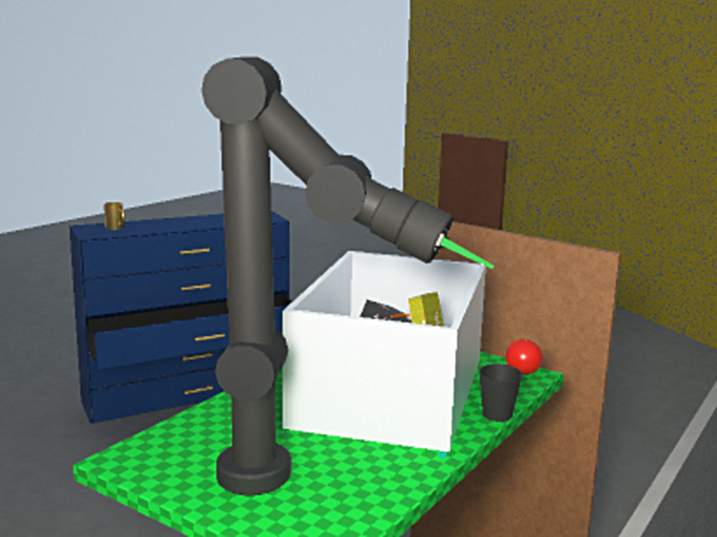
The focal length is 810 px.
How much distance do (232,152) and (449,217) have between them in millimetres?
315

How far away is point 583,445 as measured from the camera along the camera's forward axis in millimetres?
2008

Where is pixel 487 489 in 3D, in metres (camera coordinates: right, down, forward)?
(0.354, 0.604, 2.212)

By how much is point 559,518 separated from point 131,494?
4.070ft

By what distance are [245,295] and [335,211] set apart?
0.178 m

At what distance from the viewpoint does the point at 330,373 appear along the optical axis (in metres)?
1.403

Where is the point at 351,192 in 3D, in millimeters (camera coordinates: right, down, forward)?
(-10, -109, 1159)

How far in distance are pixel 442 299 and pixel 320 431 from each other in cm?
43.5

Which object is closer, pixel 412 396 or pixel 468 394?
pixel 412 396

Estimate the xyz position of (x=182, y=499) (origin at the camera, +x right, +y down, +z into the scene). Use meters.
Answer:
(-0.261, 0.344, 1.247)

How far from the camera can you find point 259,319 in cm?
119.8

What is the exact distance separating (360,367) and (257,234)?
13.48 inches

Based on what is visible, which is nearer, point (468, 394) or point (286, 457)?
point (286, 457)

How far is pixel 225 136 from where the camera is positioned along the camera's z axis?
1.126 meters

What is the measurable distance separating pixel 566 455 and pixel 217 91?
139.3 cm

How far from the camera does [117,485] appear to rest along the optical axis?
1.285 m

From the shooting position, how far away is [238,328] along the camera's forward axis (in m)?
1.203

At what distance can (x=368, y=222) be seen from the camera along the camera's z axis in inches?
46.25

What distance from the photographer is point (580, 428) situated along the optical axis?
2003 mm

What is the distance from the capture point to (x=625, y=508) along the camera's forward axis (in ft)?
8.682
